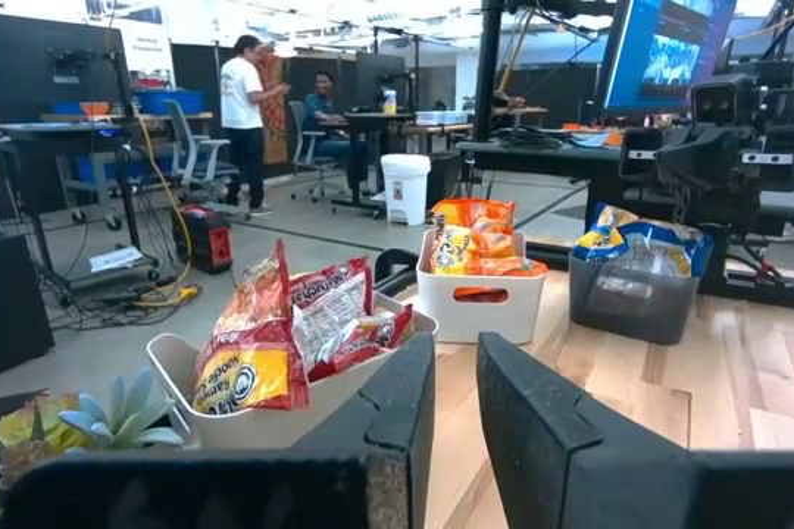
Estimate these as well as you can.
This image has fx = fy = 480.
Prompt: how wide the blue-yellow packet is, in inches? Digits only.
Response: 2.1

